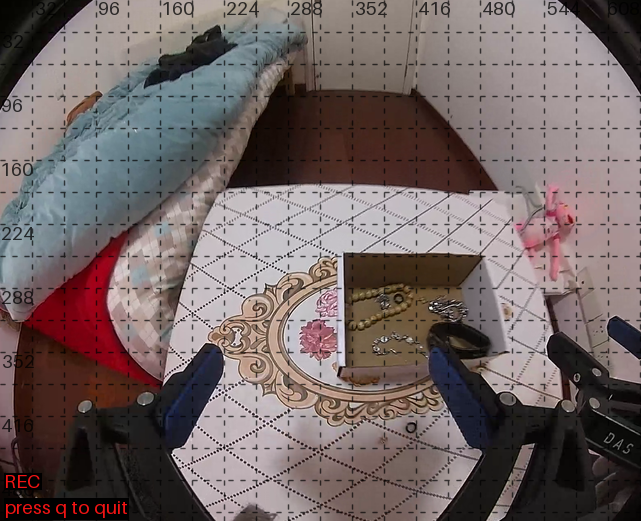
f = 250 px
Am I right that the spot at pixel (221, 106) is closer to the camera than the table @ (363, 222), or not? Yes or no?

No

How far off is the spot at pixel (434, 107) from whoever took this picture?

The spot at pixel (434, 107) appears at a camera distance of 1.513 m.

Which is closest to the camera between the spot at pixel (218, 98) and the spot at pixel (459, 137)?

Depth-wise, of the spot at pixel (218, 98) and the spot at pixel (459, 137), the nearer is the spot at pixel (218, 98).

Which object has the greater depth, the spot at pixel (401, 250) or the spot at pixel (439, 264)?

Of the spot at pixel (401, 250) and the spot at pixel (439, 264), the camera is farther from the spot at pixel (401, 250).

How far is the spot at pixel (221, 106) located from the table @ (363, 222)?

Going straight from the spot at pixel (221, 106) to the table @ (363, 222) covers 0.417 m.

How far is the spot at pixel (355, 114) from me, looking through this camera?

The spot at pixel (355, 114) has a depth from the camera of 1.524 m.

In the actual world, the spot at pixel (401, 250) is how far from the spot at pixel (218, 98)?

The Euclidean distance from the spot at pixel (401, 250) to the spot at pixel (218, 98) measures 0.515 m.

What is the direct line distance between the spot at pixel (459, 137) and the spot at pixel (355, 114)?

The real-world distance between the spot at pixel (459, 137) and the spot at pixel (355, 114) is approximately 0.717 m.

